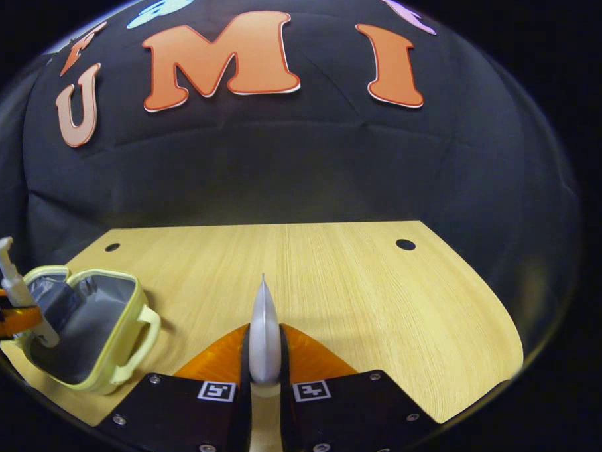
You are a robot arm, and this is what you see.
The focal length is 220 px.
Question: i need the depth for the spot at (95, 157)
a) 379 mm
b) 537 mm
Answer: a)

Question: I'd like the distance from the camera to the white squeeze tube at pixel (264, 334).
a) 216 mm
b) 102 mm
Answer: b)

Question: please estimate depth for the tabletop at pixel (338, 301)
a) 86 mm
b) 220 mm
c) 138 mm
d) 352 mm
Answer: d)

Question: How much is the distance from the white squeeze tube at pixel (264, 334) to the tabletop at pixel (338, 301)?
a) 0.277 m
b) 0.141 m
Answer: a)

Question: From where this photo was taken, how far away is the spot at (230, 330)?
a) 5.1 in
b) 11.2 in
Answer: b)

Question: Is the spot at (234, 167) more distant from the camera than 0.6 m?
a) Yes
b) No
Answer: b)

